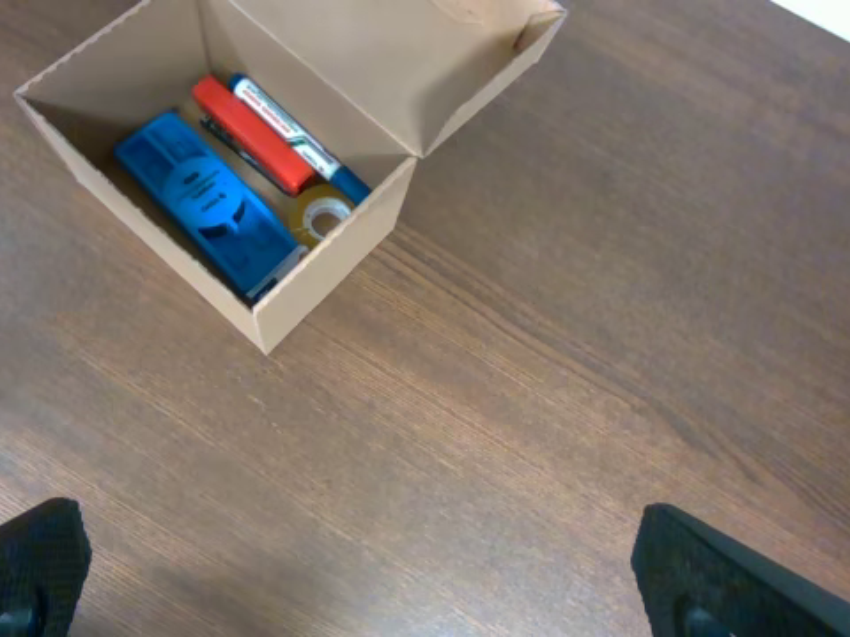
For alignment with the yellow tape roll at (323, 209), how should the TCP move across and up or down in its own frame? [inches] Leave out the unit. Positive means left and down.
1.2, 1.2
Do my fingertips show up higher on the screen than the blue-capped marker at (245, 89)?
no
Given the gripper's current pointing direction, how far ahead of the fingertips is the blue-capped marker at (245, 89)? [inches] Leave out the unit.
14.2
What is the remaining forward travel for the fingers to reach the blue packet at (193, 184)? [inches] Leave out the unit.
12.8
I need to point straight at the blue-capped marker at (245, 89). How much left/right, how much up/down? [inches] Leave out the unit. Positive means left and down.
3.4, -2.0
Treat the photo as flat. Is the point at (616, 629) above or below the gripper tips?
below
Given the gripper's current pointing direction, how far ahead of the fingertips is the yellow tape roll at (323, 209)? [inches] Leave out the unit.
13.4
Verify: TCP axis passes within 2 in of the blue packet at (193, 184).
no
